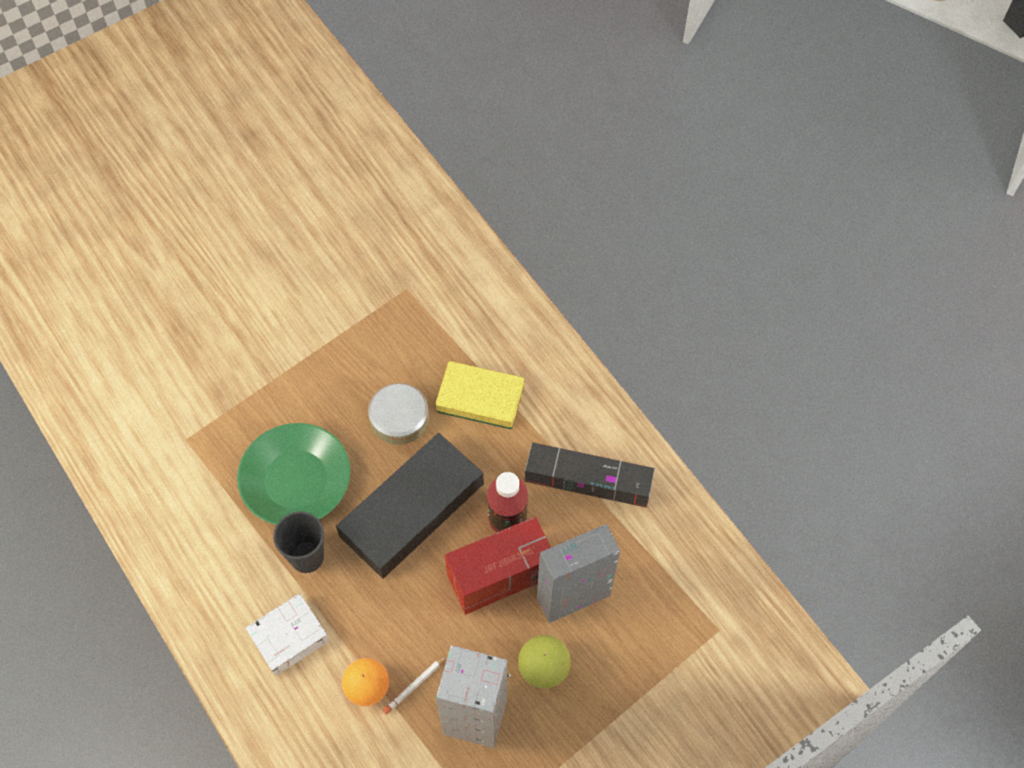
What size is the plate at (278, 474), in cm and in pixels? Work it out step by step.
Real span ≈ 15.6 cm
Endpoints: (237, 480), (349, 464)
Span in pixels = √((349 - 237)² + (480 - 464)²) = 113 px
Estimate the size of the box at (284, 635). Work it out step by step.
Real span ≈ 8.1 cm
Endpoints: (260, 651), (314, 616)
Span in pixels = √((314 - 260)² + (651 - 616)²) = 64 px
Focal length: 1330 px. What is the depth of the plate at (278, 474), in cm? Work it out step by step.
Distance from the camera = focal length × real span / span in pixels = 1330 × 15.6 / 113 = 183.6 cm
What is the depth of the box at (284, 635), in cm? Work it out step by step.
Distance from the camera = focal length × real span / span in pixels = 1330 × 8.1 / 64 = 168.3 cm
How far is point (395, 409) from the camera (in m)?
1.887
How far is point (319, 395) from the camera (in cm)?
193.6
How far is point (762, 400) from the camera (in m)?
2.613
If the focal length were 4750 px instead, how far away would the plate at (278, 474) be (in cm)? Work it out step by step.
Distance from the camera = focal length × real span / span in pixels = 4750 × 15.6 / 113 = 655.8 cm
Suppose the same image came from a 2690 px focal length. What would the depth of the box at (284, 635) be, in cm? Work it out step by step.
Distance from the camera = focal length × real span / span in pixels = 2690 × 8.1 / 64 = 340.5 cm
